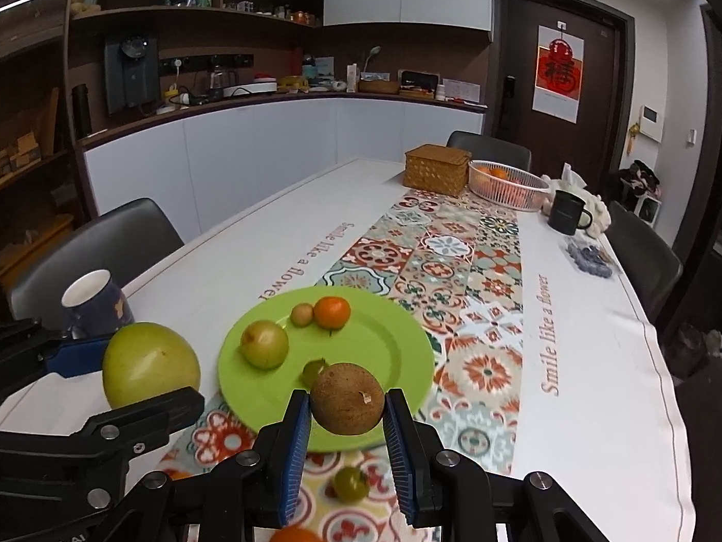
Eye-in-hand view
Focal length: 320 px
- Any idea how far the wicker box seen at (437, 167) is from the yellow-green fruit seen at (264, 344)?
- around 68.8 centimetres
- Planning a pinch grasp on the yellow-green fruit seen at (264, 344): how wide is it?
- around 4.8 centimetres
- Based on this photo, what's the distance between the brown round fruit seen at (347, 401) and the small green fruit seen at (350, 484)?
- around 14.2 centimetres
- So how far away from us is the tangerine seen at (332, 311) in this picture?
- around 34.5 centimetres
- How distant is the small tan fruit seen at (302, 314) from the navy mug seen at (95, 299)?
- around 25.3 centimetres
- Given the brown round fruit seen at (347, 401) and the navy mug seen at (95, 299), return the one closer to the camera.
- the brown round fruit
